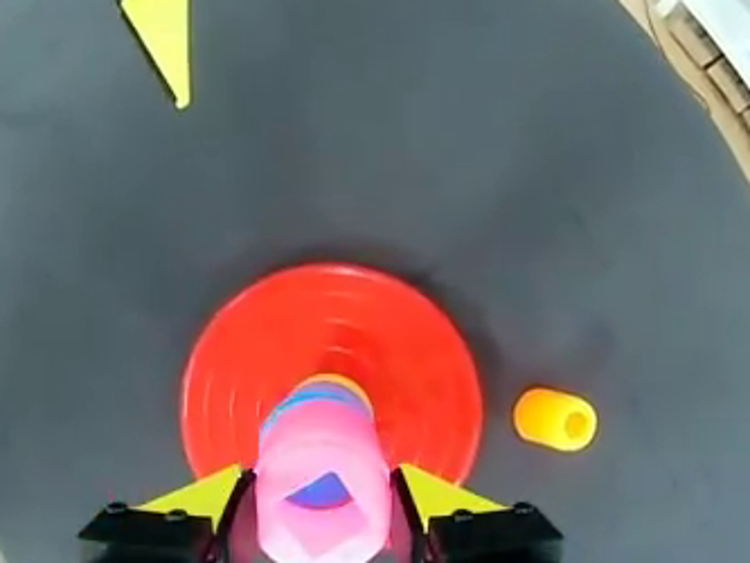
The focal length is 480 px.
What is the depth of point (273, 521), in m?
0.098
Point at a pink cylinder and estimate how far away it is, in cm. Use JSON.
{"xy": [325, 489], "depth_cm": 10.0}
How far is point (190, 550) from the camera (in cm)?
6.6
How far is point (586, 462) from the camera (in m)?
0.258
